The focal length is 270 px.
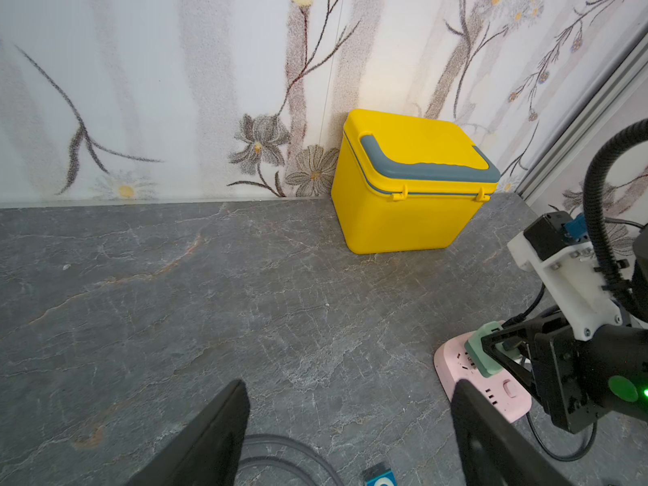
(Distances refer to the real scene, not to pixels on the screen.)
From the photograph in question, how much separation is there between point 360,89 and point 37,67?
0.376 meters

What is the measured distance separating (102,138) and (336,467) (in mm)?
450

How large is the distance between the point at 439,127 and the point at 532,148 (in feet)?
1.334

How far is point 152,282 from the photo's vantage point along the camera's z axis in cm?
33.9

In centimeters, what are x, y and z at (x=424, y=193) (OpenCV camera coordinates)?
(13.4, -6.1, 34.8)

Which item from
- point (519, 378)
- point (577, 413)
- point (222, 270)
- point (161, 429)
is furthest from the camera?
point (222, 270)

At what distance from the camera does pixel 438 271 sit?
0.446m

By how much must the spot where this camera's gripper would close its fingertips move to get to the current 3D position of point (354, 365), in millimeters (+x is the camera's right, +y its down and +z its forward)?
(29, 86, 228)

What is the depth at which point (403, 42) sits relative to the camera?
0.388 m

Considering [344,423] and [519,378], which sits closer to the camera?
[519,378]

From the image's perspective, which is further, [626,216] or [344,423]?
[626,216]

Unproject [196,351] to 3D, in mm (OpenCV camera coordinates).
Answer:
(-133, 107, 301)

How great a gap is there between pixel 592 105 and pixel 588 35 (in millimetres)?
163

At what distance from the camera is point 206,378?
0.288 meters

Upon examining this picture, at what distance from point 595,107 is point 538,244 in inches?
24.68

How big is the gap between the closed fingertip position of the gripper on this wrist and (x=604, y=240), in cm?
19.8

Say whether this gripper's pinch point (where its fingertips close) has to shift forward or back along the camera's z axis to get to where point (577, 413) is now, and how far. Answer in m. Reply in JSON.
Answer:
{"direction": "forward", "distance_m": 0.082}

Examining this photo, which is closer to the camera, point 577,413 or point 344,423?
point 577,413

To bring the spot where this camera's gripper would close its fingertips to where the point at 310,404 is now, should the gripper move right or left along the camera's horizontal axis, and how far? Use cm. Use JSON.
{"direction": "left", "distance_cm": 2.1}

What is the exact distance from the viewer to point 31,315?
295 mm

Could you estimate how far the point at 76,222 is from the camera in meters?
0.367

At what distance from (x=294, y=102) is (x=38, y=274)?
0.358m

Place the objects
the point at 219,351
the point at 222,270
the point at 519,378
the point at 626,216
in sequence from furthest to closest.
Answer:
1. the point at 626,216
2. the point at 222,270
3. the point at 219,351
4. the point at 519,378

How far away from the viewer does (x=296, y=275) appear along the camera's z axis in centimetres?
38.5

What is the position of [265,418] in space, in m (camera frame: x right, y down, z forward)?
(-0.057, 0.161, 0.275)

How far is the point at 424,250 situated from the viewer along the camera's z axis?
47.1 centimetres

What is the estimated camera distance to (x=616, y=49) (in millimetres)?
499
